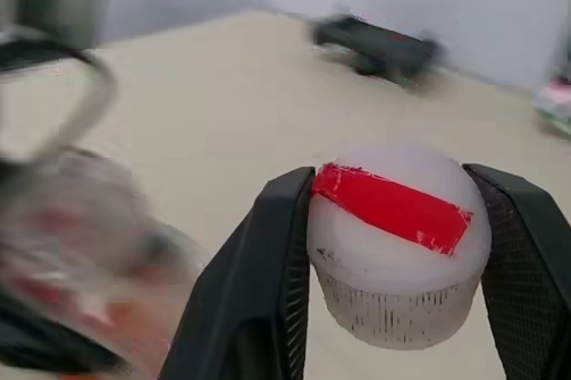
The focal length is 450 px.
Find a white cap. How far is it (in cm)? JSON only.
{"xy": [397, 259], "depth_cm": 7.3}
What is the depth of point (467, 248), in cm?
7.4
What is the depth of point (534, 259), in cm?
6.5
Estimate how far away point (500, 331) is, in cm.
8.0
